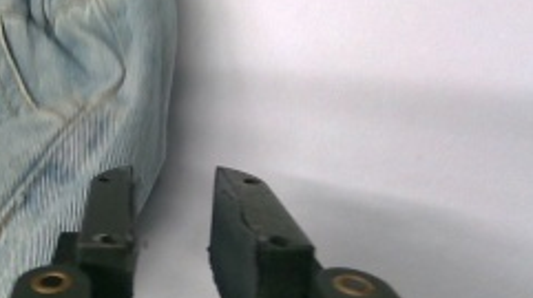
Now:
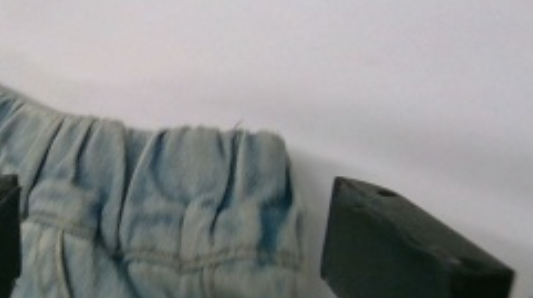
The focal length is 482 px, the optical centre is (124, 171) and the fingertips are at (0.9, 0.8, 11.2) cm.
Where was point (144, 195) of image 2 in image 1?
out of view
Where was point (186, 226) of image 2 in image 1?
out of view
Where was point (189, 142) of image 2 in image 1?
out of view
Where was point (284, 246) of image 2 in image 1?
out of view
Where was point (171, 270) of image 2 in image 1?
[78, 7]
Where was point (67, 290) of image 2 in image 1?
[11, 58]
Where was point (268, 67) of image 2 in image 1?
out of view
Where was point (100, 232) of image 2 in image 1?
[31, 13]
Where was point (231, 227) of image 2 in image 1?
out of view
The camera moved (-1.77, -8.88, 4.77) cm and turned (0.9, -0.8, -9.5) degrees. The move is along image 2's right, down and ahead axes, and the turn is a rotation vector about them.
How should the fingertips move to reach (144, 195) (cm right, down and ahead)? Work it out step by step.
In image 1: out of view, so can't triangulate
Depth by eye ~ 15.0 cm
Right of the camera = (x - centre x) * depth / focal length = (144 - 124) * 15.0 / 482 = 0.6 cm
Down from the camera = (y - centre y) * depth / focal length = (195 - 171) * 15.0 / 482 = 0.7 cm
Offset = (right, down, depth) - fingertips = (0.6, 0.7, 15.0) - (0.9, 0.8, 11.2) = (-0.3, -0.1, 3.8) cm
Between the fingers? no
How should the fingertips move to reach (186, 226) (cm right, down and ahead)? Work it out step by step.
In image 1: out of view, so can't triangulate
Depth by eye ~ 13.7 cm
Right of the camera = (x - centre x) * depth / focal length = (186 - 124) * 13.7 / 482 = 1.8 cm
Down from the camera = (y - centre y) * depth / focal length = (226 - 171) * 13.7 / 482 = 1.6 cm
Offset = (right, down, depth) - fingertips = (1.8, 1.6, 13.7) - (0.9, 0.8, 11.2) = (0.9, 0.8, 2.5) cm
Between the fingers? no
